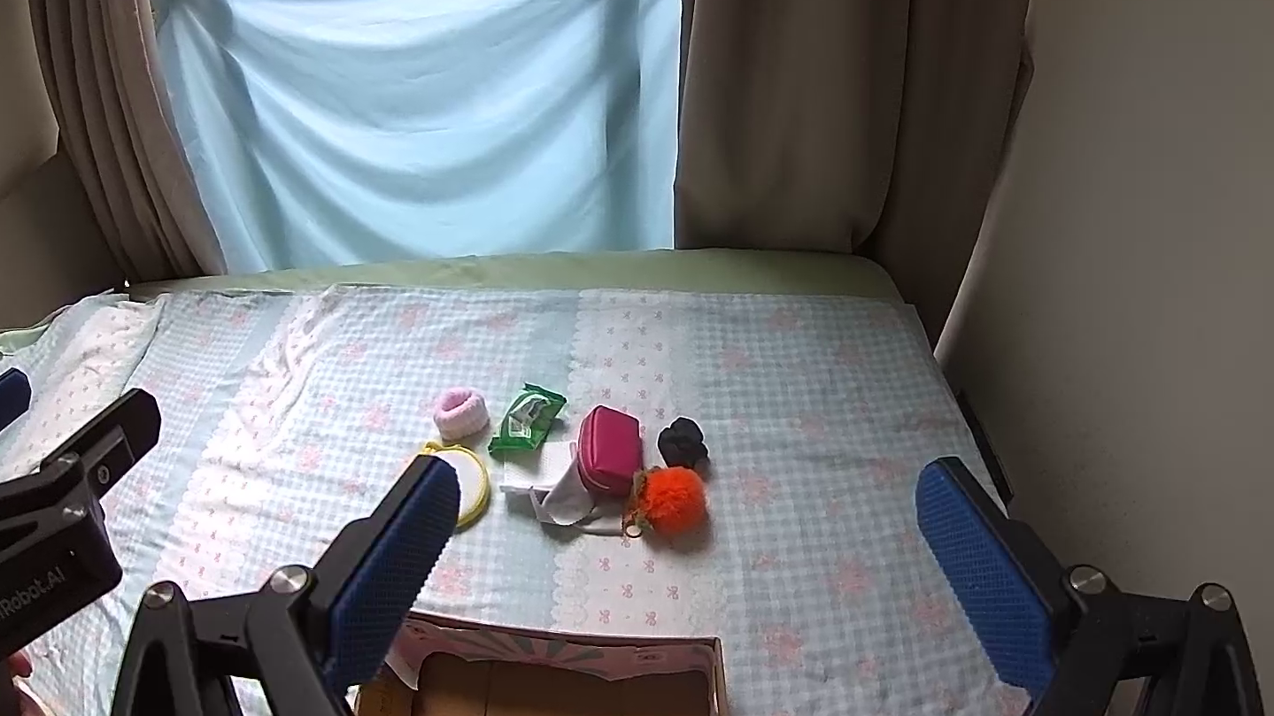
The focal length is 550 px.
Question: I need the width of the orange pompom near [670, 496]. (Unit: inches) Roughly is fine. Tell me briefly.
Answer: The orange pompom near [670, 496] is roughly 3 inches across.

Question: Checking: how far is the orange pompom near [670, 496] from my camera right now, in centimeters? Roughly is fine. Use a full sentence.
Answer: The z-distance from the camera to the orange pompom near [670, 496] is 55 centimeters.

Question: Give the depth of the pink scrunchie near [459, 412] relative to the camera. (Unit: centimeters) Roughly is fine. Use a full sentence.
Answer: Looking through the camera, the pink scrunchie near [459, 412] is about 63 centimeters away.

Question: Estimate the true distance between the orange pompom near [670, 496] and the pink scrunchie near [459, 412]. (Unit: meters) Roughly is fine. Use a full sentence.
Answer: The pink scrunchie near [459, 412] lies at a distance from the orange pompom near [670, 496] of about 0.29 meters.

